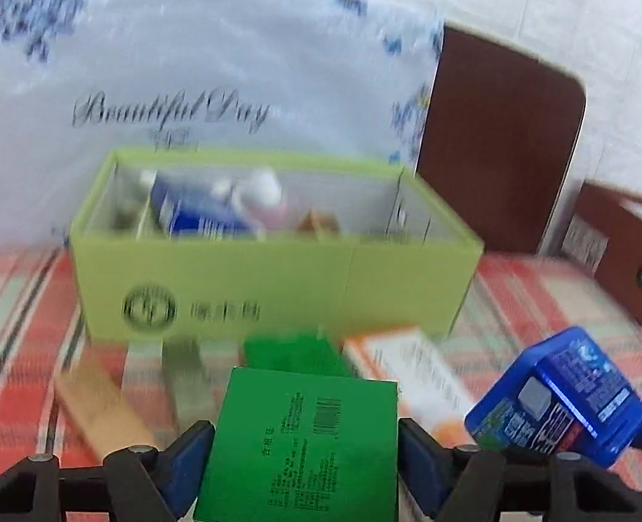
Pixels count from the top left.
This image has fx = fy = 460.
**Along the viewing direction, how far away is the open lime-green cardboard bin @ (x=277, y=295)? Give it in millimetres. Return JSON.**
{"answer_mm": 295}

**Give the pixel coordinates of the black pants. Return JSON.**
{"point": null}

